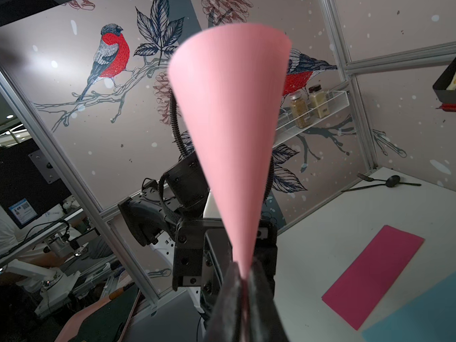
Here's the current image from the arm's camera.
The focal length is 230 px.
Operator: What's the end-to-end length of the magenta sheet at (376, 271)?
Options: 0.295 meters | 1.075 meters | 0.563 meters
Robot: 0.295 meters
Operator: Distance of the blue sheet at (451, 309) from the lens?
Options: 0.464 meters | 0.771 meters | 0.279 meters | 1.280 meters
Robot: 0.464 meters
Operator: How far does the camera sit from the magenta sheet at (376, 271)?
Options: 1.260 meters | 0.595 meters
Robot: 0.595 meters
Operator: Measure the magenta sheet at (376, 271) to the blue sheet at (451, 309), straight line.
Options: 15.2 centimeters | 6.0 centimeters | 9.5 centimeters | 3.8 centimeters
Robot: 15.2 centimeters
